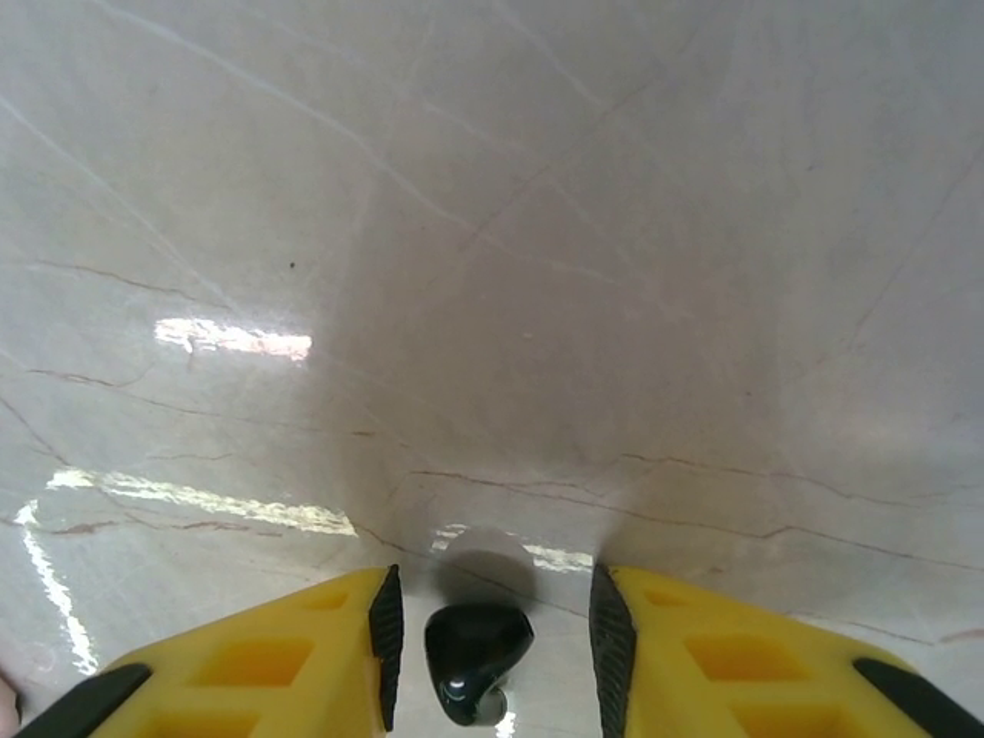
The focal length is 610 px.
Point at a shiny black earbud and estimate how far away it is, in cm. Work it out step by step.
Pixel: (472, 641)
Edges: (428, 664), (514, 664)
Size in the image = 514 − 428 = 86 px
Physical size ≈ 1.3 cm
Distance = focal length × physical size ÷ size in the image = 610 × 1.3 ÷ 86 = 9.2 cm
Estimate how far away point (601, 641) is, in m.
0.085
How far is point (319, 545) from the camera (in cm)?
9.4
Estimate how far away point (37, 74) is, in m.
0.060
